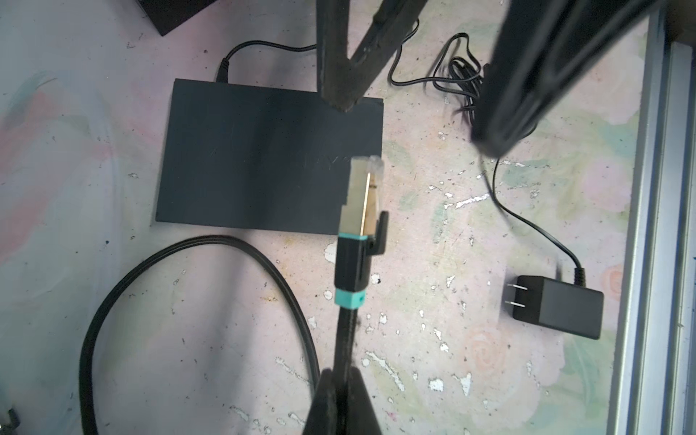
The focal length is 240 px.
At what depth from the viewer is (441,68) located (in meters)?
0.224

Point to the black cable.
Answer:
(210, 239)

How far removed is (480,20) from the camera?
231 millimetres

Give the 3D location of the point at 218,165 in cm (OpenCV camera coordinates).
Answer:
(-8.8, -4.9, 17.8)

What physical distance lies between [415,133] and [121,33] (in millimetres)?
268

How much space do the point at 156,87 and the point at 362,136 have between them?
182 mm

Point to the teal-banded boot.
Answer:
(352, 264)

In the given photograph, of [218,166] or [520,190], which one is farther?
[520,190]

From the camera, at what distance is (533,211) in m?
0.214

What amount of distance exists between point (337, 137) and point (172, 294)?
6.75 inches

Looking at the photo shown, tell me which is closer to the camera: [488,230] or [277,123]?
[277,123]

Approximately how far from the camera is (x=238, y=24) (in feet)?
0.716

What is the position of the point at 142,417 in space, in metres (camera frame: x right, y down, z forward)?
(-0.146, 0.125, 0.181)

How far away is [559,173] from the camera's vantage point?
0.219m

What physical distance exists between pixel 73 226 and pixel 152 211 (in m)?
0.061

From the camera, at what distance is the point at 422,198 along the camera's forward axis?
210 millimetres

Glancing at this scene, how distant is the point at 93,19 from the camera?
0.212 meters

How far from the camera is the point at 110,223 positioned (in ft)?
0.639
